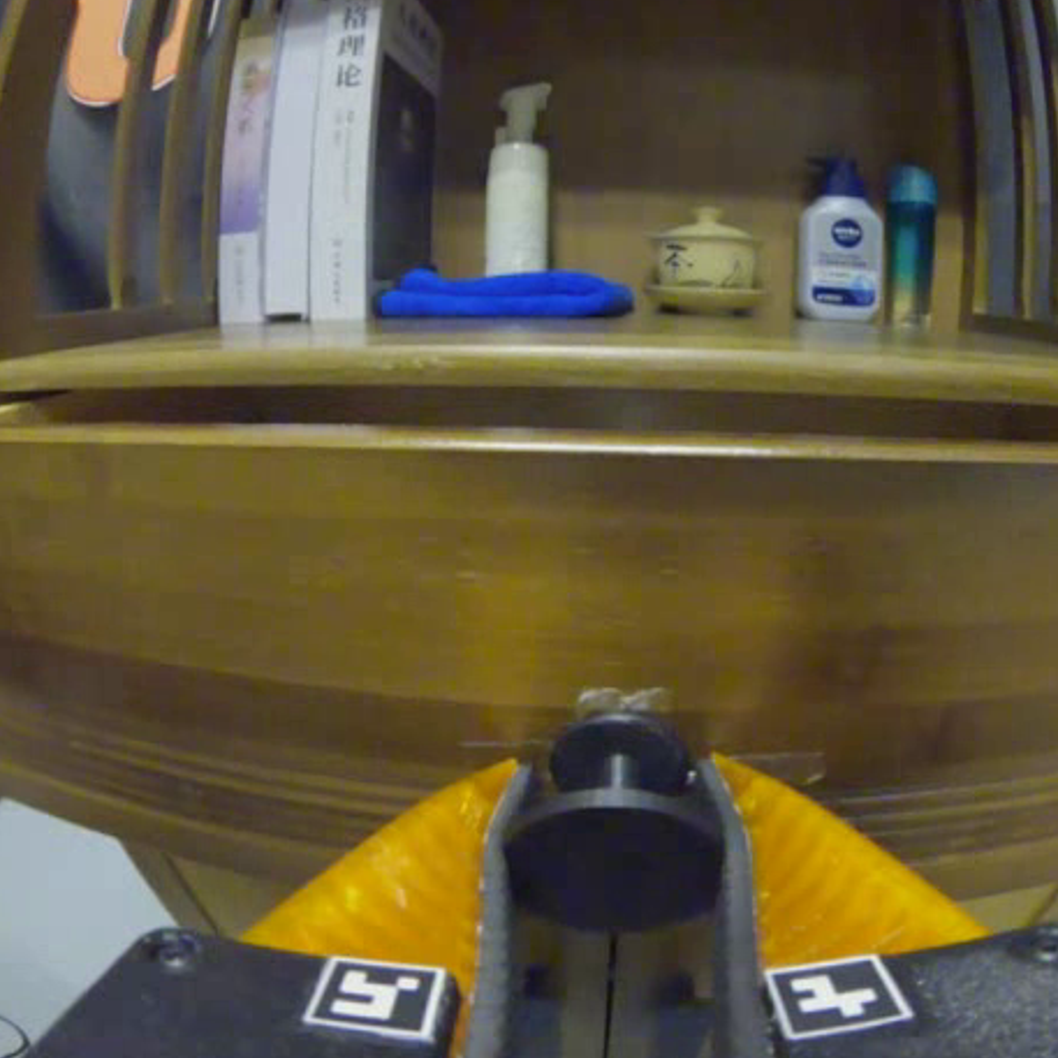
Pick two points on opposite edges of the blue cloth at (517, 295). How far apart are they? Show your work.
Real size ≈ 14.8 cm
Endpoints: (387, 293), (630, 297)
Size in the image = √((630 - 387)² + (297 - 293)²) = 243 px
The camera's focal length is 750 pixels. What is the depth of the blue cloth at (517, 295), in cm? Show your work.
Depth = focal length × real size / size in the image = 750 × 14.8 / 243 = 45.7 cm
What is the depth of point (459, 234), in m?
0.551
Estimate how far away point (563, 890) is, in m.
0.097
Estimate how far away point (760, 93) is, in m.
0.516
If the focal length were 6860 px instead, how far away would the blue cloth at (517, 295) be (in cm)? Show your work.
Depth = focal length × real size / size in the image = 6860 × 14.8 / 243 = 417.8 cm
